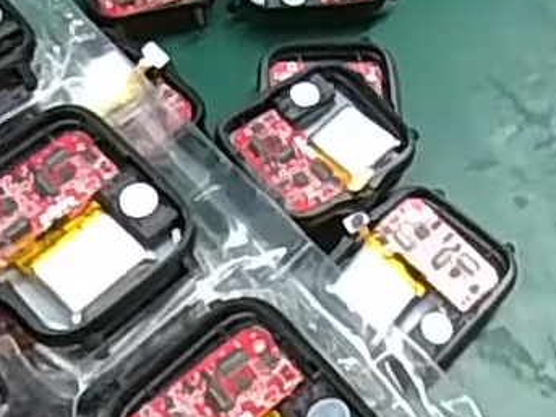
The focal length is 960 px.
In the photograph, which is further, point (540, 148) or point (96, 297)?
point (540, 148)

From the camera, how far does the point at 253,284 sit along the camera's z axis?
0.18m

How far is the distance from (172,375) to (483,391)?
0.09 metres

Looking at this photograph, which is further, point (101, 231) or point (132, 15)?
point (132, 15)

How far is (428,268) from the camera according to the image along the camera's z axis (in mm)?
233

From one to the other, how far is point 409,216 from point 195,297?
0.08 m

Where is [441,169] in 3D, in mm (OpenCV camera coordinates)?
(44, -10, 257)

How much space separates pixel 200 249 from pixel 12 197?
0.124 ft

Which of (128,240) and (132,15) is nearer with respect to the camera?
(128,240)

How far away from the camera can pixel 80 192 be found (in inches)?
7.35

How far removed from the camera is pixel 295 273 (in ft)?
0.61

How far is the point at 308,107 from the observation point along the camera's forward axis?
0.798ft

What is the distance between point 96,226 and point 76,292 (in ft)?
0.05

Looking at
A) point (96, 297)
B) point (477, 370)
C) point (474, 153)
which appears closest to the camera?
point (96, 297)

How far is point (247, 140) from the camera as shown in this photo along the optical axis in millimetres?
238

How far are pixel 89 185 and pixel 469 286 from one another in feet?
0.32

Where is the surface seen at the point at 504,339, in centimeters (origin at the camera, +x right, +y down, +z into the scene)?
(5.5, 3.2, 23.3)

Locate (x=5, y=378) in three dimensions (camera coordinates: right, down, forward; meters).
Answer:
(-0.047, 0.029, 0.166)

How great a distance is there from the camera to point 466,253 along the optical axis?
23.5 centimetres

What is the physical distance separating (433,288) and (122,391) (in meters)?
0.09

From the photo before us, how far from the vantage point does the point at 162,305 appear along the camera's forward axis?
0.18m

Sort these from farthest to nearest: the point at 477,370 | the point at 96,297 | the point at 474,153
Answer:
the point at 474,153 → the point at 477,370 → the point at 96,297

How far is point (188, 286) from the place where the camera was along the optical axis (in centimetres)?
17.9
